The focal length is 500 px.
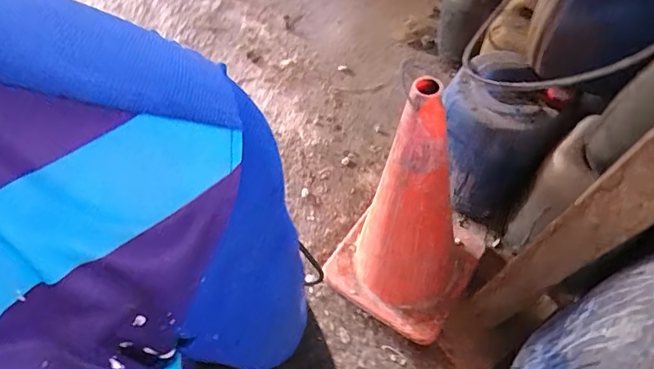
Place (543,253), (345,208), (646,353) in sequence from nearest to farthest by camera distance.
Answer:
(646,353)
(543,253)
(345,208)

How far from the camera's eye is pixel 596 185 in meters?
0.75

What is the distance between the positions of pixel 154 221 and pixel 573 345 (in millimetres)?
815

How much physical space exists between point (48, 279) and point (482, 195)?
1316 millimetres

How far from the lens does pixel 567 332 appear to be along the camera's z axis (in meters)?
0.85

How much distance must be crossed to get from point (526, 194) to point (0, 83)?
1.30 metres

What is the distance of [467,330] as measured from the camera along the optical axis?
1299 mm

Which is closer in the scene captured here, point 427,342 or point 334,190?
point 427,342

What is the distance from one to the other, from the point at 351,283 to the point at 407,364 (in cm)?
25.3

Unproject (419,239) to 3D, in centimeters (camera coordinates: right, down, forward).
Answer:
(21.3, 12.6, 115.8)

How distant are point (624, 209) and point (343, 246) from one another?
826 mm

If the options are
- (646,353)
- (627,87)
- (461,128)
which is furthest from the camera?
(461,128)

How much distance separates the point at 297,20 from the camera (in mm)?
1947

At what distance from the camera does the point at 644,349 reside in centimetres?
65.1

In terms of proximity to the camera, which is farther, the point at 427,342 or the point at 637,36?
the point at 427,342

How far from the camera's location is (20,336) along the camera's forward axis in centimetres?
17.6

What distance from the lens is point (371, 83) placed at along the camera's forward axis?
1.81 metres

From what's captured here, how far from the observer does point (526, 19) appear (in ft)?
4.58

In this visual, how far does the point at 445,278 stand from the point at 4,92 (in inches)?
51.25

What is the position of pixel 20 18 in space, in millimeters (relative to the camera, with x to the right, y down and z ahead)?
(-102, -55, 166)

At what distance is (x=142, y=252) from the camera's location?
0.573ft

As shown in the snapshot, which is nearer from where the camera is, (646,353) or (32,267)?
(32,267)

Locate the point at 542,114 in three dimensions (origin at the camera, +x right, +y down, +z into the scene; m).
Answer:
(0.520, -0.168, 1.210)
